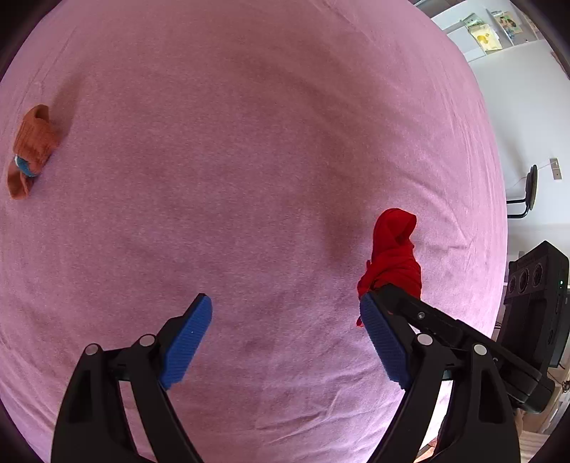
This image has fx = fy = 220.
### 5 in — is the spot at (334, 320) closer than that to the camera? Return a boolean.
False

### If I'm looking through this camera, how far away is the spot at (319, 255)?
7.7 in

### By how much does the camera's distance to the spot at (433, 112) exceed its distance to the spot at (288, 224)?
4.2 in

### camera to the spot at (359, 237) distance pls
8.3 in

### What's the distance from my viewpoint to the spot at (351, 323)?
8.3 in

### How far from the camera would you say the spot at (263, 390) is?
6.9 in

